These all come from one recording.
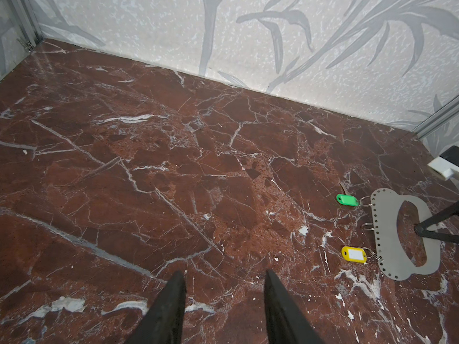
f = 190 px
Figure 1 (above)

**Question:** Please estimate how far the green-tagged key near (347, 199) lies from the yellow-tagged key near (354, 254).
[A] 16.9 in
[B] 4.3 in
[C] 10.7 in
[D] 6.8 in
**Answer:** [B]

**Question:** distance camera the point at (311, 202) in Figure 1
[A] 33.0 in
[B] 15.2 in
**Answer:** [B]

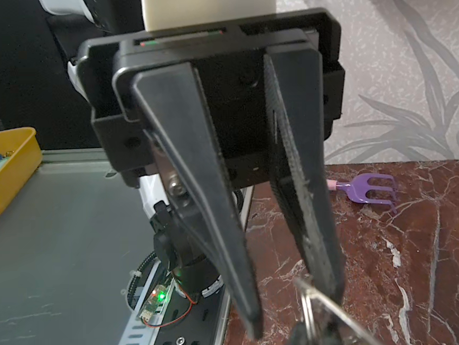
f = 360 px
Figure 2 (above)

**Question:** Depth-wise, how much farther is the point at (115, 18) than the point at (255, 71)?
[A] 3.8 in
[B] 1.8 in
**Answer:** [A]

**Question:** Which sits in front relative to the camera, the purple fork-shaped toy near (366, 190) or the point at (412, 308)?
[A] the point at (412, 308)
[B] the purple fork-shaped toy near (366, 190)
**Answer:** [A]

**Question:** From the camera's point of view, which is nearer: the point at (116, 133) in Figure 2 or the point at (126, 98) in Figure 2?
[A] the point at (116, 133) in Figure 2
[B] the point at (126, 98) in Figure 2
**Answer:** [B]

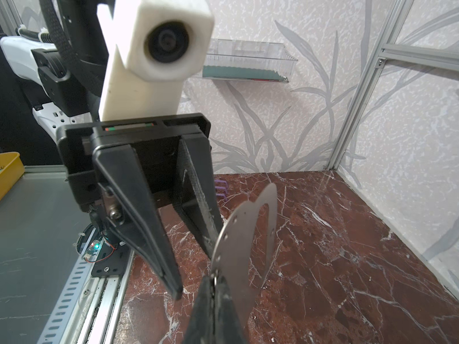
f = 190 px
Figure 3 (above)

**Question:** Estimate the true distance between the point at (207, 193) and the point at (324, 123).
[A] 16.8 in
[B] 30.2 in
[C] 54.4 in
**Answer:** [B]

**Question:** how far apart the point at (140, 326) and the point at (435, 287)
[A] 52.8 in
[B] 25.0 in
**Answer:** [B]

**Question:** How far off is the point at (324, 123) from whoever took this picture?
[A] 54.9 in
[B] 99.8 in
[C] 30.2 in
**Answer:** [C]

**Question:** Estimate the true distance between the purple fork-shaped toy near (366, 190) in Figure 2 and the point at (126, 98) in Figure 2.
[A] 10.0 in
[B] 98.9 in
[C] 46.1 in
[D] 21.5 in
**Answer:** [D]

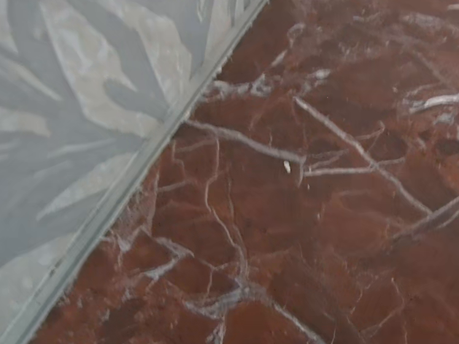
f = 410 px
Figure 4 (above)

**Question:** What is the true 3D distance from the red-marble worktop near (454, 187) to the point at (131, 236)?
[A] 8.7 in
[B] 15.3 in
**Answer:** [A]

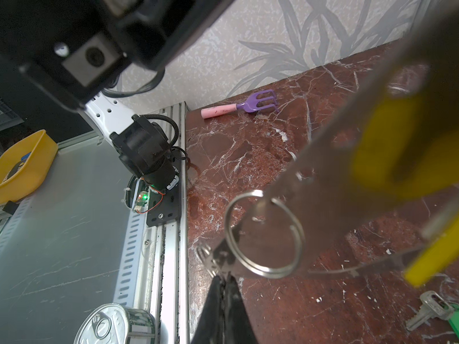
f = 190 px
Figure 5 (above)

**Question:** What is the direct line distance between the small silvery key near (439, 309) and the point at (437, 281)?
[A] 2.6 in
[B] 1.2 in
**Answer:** [B]

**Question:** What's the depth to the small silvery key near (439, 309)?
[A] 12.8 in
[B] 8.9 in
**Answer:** [B]

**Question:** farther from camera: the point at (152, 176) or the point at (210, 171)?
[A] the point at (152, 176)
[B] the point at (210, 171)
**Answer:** [B]

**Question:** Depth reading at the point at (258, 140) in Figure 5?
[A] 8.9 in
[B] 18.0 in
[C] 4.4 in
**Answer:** [B]

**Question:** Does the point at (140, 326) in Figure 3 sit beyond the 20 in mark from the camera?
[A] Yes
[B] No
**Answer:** [B]

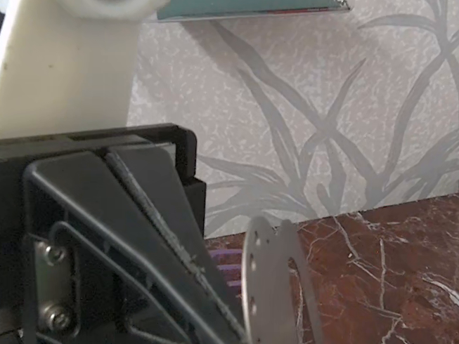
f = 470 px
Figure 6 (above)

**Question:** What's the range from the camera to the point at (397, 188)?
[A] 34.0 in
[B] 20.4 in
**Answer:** [A]

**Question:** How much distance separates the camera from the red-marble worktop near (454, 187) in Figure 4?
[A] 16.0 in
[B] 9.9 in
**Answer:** [B]

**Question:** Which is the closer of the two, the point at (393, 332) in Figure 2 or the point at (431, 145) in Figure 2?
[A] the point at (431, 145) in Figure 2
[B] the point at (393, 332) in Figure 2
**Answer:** [B]

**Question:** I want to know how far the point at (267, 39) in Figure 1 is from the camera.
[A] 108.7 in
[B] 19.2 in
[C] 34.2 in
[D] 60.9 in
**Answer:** [B]

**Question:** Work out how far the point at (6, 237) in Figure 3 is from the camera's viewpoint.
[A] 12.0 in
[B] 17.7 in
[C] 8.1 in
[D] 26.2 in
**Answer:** [B]

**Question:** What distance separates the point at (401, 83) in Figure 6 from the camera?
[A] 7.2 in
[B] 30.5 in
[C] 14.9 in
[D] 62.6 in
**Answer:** [B]

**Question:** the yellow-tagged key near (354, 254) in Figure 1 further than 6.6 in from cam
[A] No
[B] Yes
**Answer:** [B]

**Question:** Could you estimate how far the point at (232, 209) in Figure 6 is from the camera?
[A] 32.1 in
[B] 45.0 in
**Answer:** [A]

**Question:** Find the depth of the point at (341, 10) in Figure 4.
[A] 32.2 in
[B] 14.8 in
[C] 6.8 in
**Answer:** [B]

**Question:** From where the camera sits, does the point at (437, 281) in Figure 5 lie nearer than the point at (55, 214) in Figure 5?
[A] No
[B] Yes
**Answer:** [B]

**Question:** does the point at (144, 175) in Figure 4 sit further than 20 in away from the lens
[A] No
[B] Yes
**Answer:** [A]

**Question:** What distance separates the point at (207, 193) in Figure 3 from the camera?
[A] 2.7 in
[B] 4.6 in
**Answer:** [B]

